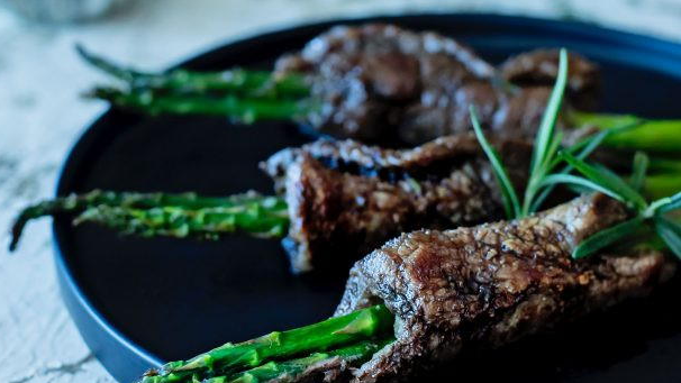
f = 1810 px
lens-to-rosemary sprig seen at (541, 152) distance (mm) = 547
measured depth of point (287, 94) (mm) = 623
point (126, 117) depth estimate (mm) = 619
